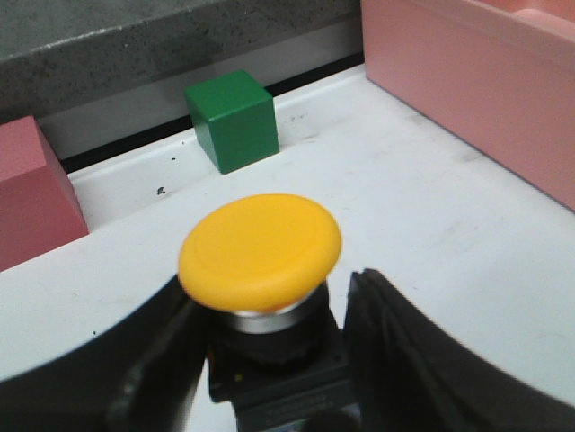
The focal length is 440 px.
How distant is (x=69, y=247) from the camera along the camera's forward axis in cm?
28.1

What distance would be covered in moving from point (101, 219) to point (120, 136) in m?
0.07

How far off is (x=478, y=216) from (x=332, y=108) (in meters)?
0.15

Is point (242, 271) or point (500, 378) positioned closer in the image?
point (500, 378)

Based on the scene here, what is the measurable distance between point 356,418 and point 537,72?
0.705 feet

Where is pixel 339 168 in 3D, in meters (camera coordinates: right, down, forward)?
(0.037, -0.020, 0.316)

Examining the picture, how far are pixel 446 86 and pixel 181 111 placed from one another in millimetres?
199

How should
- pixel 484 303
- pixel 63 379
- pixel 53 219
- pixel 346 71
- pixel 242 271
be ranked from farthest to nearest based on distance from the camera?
pixel 346 71 > pixel 53 219 > pixel 484 303 > pixel 242 271 > pixel 63 379

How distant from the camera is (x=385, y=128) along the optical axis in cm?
34.5

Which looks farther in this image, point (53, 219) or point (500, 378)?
point (53, 219)

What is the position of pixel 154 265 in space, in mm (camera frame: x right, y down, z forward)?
(-81, 41, 266)

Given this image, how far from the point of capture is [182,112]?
0.35 metres

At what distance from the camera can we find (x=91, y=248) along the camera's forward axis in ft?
0.91

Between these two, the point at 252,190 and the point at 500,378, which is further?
the point at 252,190

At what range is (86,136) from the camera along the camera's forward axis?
32.2 cm

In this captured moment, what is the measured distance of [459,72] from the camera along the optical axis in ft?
0.96

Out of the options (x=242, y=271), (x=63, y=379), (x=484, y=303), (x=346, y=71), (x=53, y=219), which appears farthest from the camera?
(x=346, y=71)

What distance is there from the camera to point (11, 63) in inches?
10.65

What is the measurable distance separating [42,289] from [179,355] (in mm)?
211

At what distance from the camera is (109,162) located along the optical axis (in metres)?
0.34

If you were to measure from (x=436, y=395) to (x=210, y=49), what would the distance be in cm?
30.4

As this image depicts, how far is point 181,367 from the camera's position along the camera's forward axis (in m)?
0.09

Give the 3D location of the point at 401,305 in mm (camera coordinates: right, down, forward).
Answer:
(24, 23, 94)
